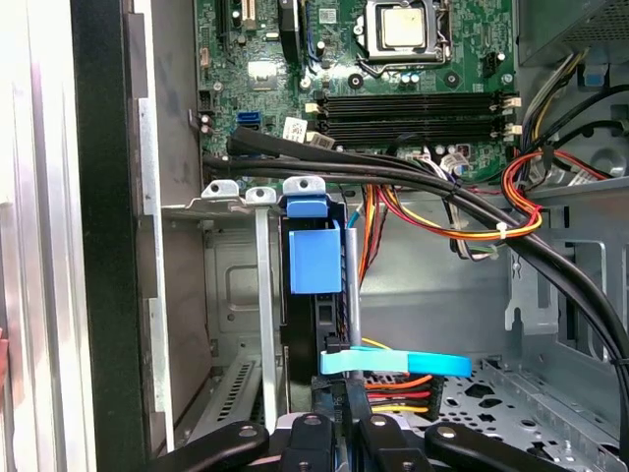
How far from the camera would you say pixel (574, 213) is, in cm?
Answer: I'd estimate 24.6 cm.
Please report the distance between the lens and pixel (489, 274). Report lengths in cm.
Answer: 32.4 cm, roughly.
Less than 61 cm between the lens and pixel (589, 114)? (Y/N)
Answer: Y
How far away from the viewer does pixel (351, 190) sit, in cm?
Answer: Somewhere near 30.8 cm.
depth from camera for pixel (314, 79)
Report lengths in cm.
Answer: Estimated at 29.9 cm.
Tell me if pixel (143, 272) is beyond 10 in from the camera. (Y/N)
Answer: N
